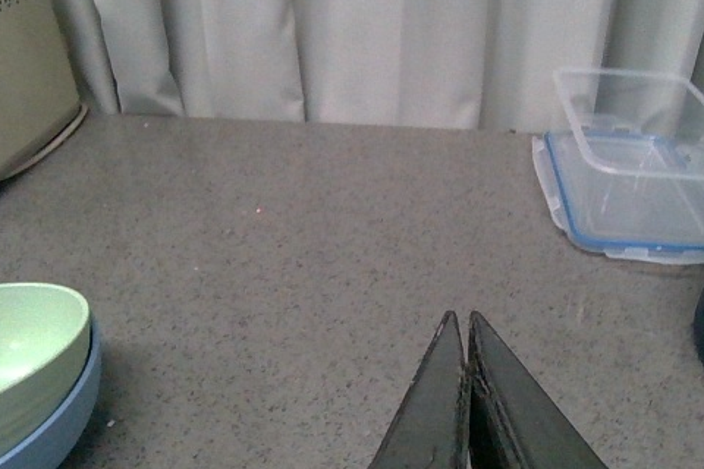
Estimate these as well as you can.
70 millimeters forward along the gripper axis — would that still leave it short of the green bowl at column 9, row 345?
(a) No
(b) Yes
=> b
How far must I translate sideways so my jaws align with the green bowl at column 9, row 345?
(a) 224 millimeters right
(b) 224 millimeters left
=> b
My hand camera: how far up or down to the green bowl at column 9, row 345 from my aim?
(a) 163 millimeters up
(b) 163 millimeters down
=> b
